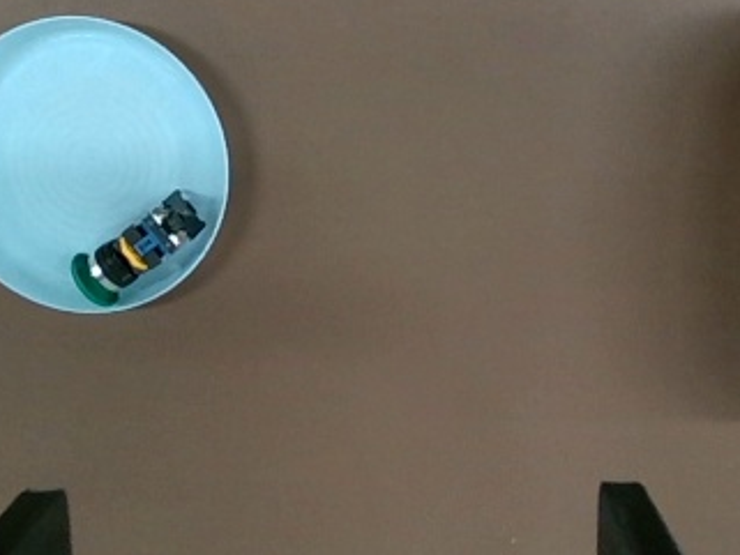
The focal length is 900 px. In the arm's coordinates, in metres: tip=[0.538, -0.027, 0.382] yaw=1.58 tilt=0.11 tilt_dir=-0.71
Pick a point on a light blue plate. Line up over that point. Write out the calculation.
Light blue plate: at (74, 120)
Spot straight below the gripper: (427, 157)
Offset right in the picture: about -0.218 m
Offset up in the picture: about 0.026 m
Picture right, in the arm's axes = (cos(yaw), sin(yaw)) = (cos(1.58), sin(1.58)) = (-0.009, 1.000)
Picture up, in the arm's axes = (-sin(yaw), cos(yaw)) = (-1.000, -0.009)
Move = offset right * picture right + offset up * picture up = -0.218 * (-0.009, 1.000) + 0.026 * (-1.000, -0.009) = (-0.024, -0.218) m
New position = tip + move = (0.538, -0.027) + (-0.024, -0.218) = (0.514, -0.245) m
Distance to move = sqrt((-0.024)^2 + (-0.218)^2) = 0.219 m
Already lined up (within 0.02 m)? 0.219 >= 0.02, so no
